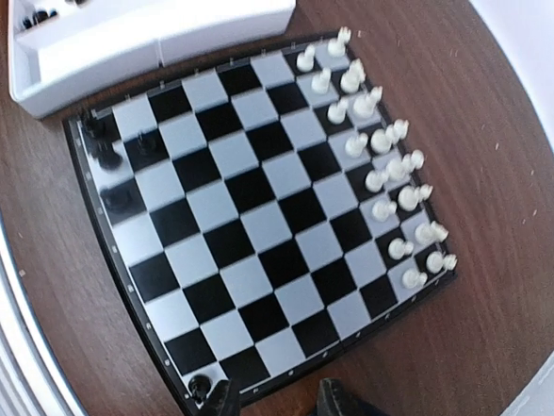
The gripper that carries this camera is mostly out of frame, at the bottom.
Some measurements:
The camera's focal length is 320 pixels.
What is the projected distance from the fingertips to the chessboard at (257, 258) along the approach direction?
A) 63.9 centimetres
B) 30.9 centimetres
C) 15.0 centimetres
C) 15.0 centimetres

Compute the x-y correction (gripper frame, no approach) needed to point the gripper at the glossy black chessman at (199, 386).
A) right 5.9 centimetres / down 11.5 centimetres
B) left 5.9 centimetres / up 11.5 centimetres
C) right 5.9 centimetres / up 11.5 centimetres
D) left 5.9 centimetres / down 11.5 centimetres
D) left 5.9 centimetres / down 11.5 centimetres

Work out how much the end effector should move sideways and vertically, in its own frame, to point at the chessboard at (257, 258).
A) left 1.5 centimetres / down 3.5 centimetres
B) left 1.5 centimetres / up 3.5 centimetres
A) left 1.5 centimetres / down 3.5 centimetres

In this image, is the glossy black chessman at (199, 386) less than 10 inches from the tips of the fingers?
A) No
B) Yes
B) Yes

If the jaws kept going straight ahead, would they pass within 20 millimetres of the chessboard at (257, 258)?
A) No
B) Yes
A) No

